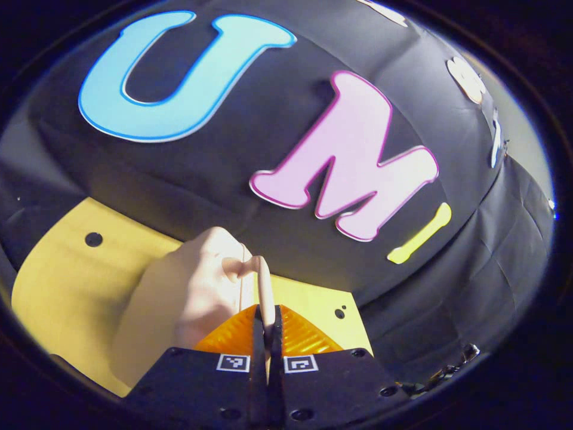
Tell me the distance from the viewpoint to the surface at x=130, y=137. Around 21.4 centimeters
What distance separates the surface at x=216, y=334 from the surface at x=404, y=254? Around 71.3 centimeters
How far would I have to move to get from the surface at x=336, y=209 to the surface at x=194, y=213 in a straight line? Around 29.8 centimeters
So how far is the surface at x=130, y=137 from the surface at x=325, y=247? Around 51.4 centimeters
What is the depth value of the surface at x=231, y=126? Around 25.2 centimeters
the depth at the surface at x=404, y=254? Around 60.3 centimeters
Quick one: depth of the surface at x=194, y=213? Around 37.5 centimeters
What's the difference between how far the surface at x=325, y=247 is and how far the surface at x=216, y=334 is from the camera? Around 41.7 centimeters
